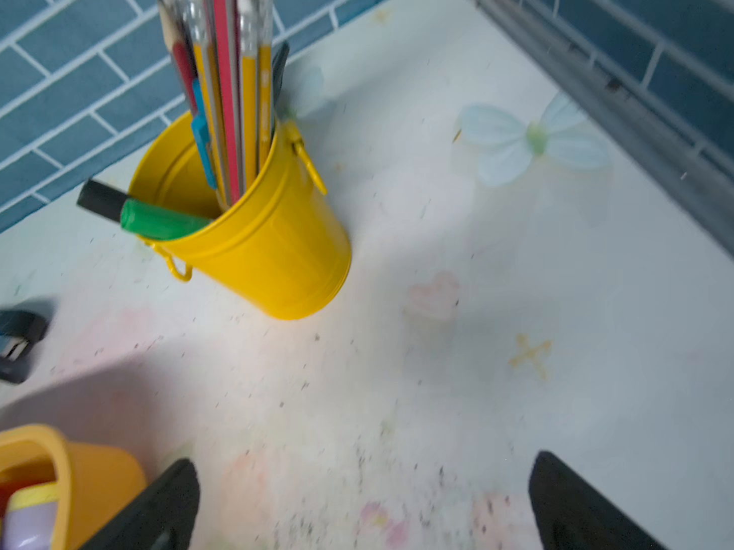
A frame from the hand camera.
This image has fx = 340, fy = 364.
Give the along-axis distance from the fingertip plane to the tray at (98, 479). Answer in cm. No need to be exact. 7
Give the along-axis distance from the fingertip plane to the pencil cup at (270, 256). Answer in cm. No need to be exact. 12
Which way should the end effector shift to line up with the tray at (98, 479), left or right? left
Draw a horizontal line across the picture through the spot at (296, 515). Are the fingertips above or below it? above
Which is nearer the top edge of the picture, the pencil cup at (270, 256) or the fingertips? the pencil cup at (270, 256)
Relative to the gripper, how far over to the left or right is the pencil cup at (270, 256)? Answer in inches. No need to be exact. left 2
